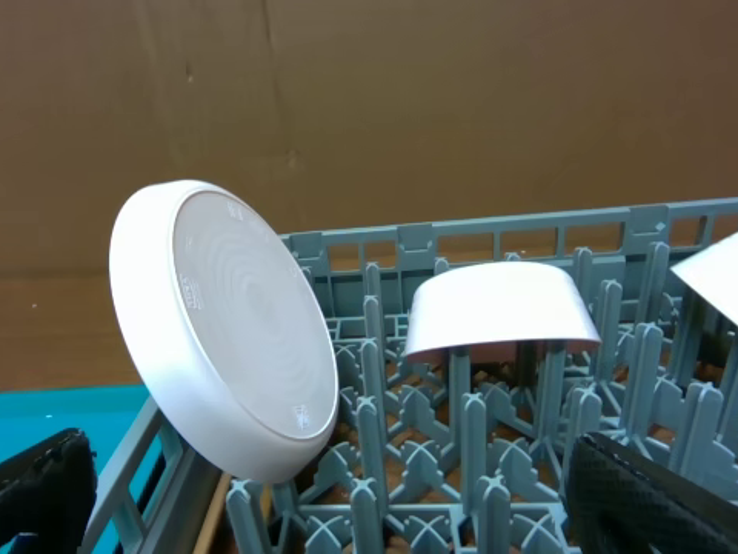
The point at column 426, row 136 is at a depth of 0.573 metres.
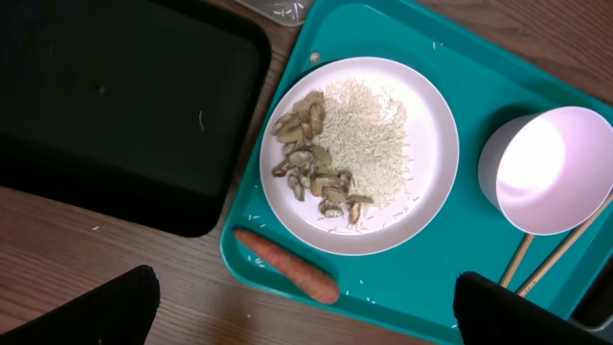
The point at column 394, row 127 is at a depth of 0.297 metres.
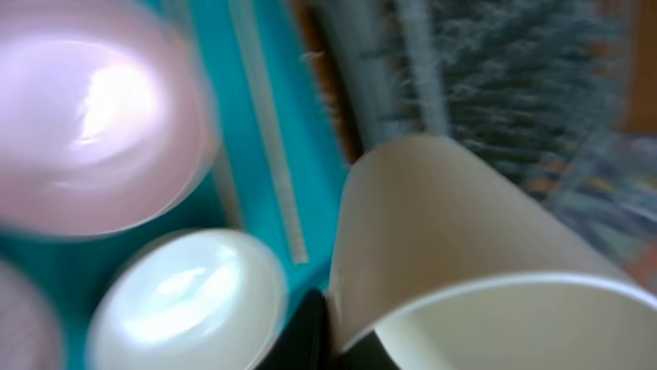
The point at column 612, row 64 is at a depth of 0.619 metres.
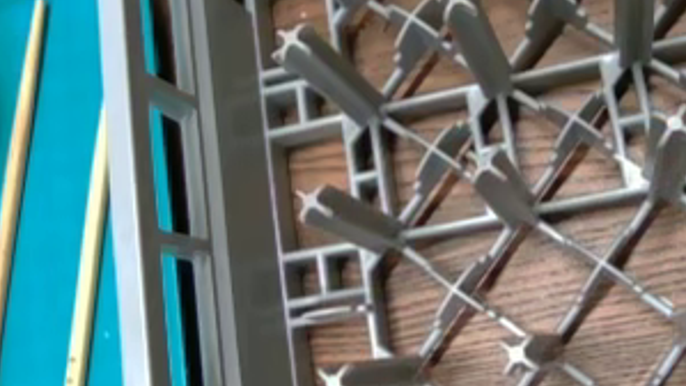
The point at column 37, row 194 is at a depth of 0.374 metres.
